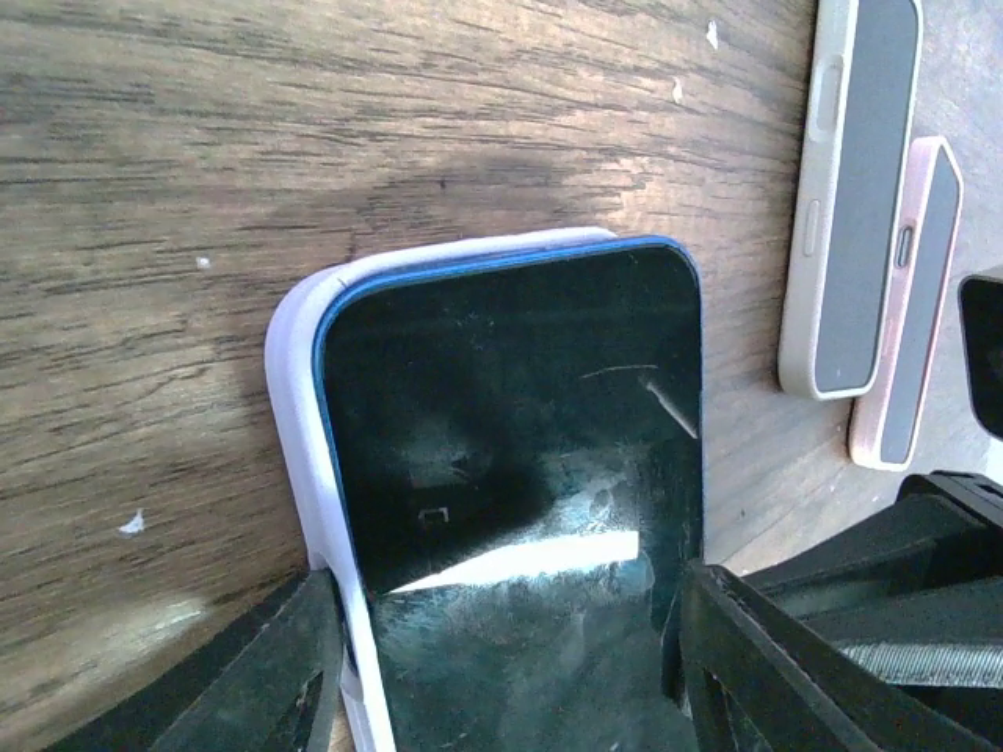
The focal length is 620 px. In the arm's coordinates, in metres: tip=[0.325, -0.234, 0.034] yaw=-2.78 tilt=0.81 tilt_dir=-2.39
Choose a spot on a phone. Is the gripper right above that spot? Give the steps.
Phone: pixel (517, 455)
Going straight down, the gripper lands at: (489, 593)
Offset right in the image ≈ 0.004 m
Offset up in the image ≈ 0.022 m
Image right, in the arm's axes = (cos(yaw), sin(yaw)) = (cos(-2.78), sin(-2.78)) = (-0.935, -0.354)
Image up, in the arm's axes = (-sin(yaw), cos(yaw)) = (0.354, -0.935)
Move = offset right × image right + offset up × image up = 0.004 × (-0.935, -0.354) + 0.022 × (0.354, -0.935) = (0.004, -0.022) m
New position = tip + move = (0.325, -0.234) + (0.004, -0.022) = (0.329, -0.256) m
Length of the move = √(0.004² + (-0.022)²) = 0.022 m
Lined up (within 0.02 m)? 0.022 ≥ 0.02, so no
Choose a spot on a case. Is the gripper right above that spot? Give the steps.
Case: pixel (303, 437)
Going straight down, the gripper lands at: (489, 593)
Offset right in the image ≈ -0.026 m
Offset up in the image ≈ 0.029 m
Image right, in the arm's axes = (cos(yaw), sin(yaw)) = (cos(-2.78), sin(-2.78)) = (-0.935, -0.354)
Image up, in the arm's axes = (-sin(yaw), cos(yaw)) = (0.354, -0.935)
Move = offset right × image right + offset up × image up = -0.026 × (-0.935, -0.354) + 0.029 × (0.354, -0.935) = (0.035, -0.018) m
New position = tip + move = (0.325, -0.234) + (0.035, -0.018) = (0.360, -0.252) m
Length of the move = √(0.035² + (-0.018)²) = 0.039 m
Lined up (within 0.02 m)? 0.039 ≥ 0.02, so no
